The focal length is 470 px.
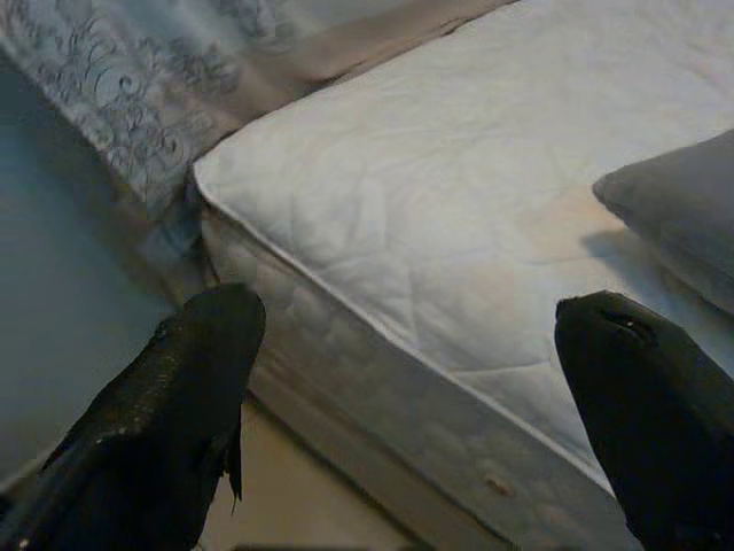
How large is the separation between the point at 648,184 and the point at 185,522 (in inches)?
15.40

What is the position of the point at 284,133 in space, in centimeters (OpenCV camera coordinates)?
(-10.7, -18.7, 60.8)

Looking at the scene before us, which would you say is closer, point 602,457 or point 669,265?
point 602,457

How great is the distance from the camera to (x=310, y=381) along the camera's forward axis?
25.82 inches

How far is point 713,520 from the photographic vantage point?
0.201 ft

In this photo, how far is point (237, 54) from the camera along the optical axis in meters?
0.65

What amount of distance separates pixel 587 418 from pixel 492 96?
0.54 meters

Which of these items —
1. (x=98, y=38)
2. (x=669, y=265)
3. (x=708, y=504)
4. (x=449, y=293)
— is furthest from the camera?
(x=98, y=38)

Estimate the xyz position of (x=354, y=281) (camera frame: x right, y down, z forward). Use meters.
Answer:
(-0.014, 0.003, 0.486)

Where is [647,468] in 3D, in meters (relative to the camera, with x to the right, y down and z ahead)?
(0.042, 0.028, 0.071)

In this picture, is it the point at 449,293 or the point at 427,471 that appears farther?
the point at 427,471

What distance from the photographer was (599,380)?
0.08 metres

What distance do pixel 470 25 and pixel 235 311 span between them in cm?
79.6

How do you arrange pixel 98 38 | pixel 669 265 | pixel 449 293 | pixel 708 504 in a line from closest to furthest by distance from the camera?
pixel 708 504 → pixel 669 265 → pixel 449 293 → pixel 98 38

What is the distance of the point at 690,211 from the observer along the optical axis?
1.070 ft

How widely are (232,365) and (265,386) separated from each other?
0.76 m

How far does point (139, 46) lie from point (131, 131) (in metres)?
0.10

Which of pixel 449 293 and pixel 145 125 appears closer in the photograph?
pixel 449 293

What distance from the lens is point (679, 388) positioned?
0.217ft

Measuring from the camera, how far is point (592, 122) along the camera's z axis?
1.655 feet

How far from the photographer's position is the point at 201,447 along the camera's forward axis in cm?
7.1

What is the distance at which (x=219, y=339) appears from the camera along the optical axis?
7.7 centimetres

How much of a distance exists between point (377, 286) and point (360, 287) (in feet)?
0.07
